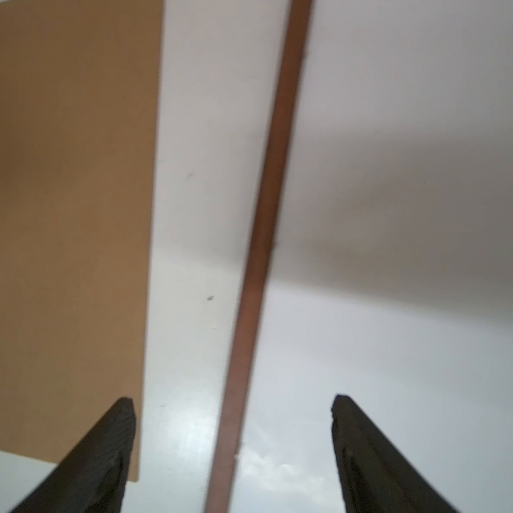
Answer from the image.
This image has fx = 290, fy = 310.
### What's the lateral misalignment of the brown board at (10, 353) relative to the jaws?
The lateral move that lines the hand up with the brown board at (10, 353) is 19 cm left.

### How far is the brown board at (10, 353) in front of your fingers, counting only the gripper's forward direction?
The approach depth from the fingertips to the brown board at (10, 353) is about 13 cm.

